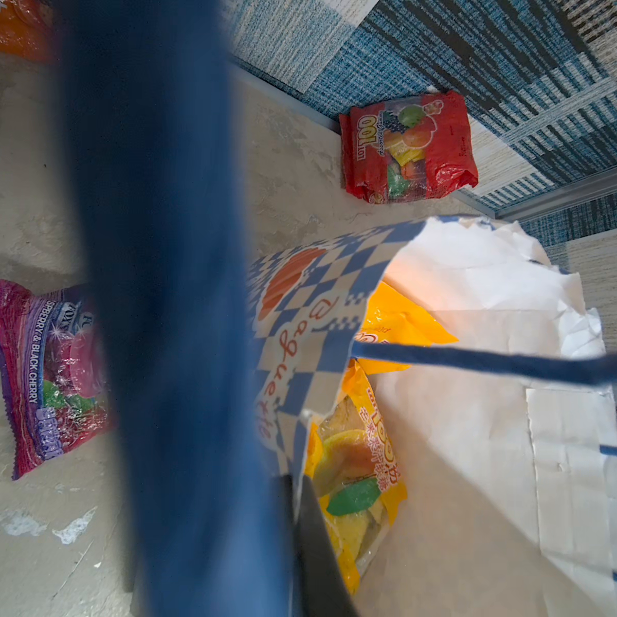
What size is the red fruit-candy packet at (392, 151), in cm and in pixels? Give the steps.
True span ≈ 17.0 cm
Edges: (343, 160), (470, 139)
Span in pixels = √((470 - 343)² + (160 - 139)²) = 129 px
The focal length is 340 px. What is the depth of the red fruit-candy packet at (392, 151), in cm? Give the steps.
Distance from the camera = focal length × true span / span in pixels = 340 × 17.0 / 129 = 44.8 cm
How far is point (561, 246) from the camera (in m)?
0.708
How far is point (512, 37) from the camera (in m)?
0.421
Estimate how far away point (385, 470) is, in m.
0.314
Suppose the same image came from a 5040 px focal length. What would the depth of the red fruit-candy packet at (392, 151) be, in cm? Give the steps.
Distance from the camera = focal length × true span / span in pixels = 5040 × 17.0 / 129 = 664.2 cm
